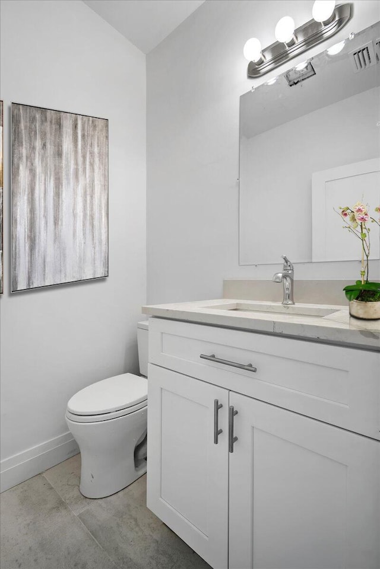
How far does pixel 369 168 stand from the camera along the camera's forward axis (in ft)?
3.76

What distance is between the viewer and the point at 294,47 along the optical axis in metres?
1.32

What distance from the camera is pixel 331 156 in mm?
1239

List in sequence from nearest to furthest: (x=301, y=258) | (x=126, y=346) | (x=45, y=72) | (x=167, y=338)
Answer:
(x=167, y=338) < (x=301, y=258) < (x=45, y=72) < (x=126, y=346)

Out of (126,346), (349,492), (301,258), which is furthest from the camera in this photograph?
(126,346)

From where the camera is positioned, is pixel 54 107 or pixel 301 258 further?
pixel 54 107

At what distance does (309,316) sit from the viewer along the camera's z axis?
1145 millimetres

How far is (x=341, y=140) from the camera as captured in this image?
121 centimetres

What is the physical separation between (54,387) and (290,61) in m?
2.02

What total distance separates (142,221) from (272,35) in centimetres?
124

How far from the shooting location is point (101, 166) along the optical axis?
1860 millimetres

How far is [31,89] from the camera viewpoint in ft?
5.15

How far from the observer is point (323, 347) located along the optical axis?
28.5 inches

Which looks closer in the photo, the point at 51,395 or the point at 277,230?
the point at 277,230

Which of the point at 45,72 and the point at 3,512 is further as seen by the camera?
the point at 45,72

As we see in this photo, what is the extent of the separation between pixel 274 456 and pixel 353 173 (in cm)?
105

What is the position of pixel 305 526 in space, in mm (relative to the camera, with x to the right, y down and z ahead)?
(289, 606, 764)

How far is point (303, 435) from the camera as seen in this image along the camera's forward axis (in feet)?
2.48

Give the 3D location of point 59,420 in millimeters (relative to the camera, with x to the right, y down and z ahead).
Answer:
(-744, 778, 1741)

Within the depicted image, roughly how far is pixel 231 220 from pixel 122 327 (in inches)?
39.6

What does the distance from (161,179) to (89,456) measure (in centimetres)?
164

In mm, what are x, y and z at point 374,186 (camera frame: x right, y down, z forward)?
(687, -365, 1134)

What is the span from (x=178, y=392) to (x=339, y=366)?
0.57m
